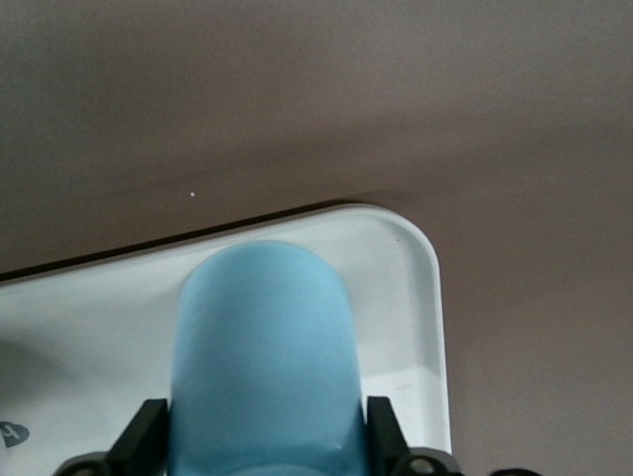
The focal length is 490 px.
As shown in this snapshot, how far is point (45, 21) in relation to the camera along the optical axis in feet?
0.471

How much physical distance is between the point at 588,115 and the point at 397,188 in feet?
0.246

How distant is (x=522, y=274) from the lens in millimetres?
211

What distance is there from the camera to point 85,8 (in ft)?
0.471

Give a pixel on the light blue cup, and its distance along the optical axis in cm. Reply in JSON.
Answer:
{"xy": [266, 399], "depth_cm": 13.1}

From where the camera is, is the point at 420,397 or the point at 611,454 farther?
the point at 611,454

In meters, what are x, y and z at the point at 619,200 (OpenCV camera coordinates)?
(0.124, -0.015, 0.201)

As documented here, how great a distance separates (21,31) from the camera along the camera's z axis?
0.472 feet

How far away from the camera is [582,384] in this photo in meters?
0.248

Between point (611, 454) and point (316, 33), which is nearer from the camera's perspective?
point (316, 33)

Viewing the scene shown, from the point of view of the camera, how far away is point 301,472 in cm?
12.1

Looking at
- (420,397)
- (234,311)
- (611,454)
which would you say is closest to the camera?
(234,311)

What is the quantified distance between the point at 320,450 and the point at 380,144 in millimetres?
105

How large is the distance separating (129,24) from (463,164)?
12.5cm

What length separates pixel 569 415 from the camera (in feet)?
0.844

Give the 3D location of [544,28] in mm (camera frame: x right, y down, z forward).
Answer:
(77, -71, 165)

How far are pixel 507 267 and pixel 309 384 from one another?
0.372 ft

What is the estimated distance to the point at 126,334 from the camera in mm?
196
